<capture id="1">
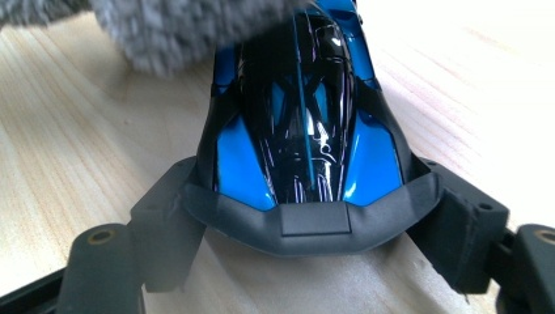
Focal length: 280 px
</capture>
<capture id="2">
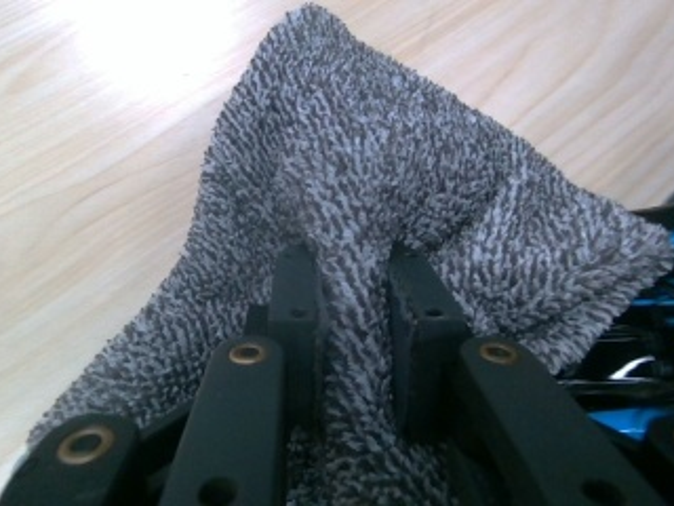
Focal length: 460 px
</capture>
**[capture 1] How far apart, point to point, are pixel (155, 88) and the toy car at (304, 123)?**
About 0.091 m.

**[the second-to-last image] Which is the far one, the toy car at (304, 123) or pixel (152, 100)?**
Pixel (152, 100).

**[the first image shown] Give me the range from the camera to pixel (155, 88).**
It's roughly 0.137 m from the lens.

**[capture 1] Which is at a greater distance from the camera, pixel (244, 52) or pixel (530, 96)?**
Farther: pixel (530, 96)

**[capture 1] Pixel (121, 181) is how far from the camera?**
About 0.113 m from the camera.

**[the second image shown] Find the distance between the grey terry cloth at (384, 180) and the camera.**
0.092 m or so.

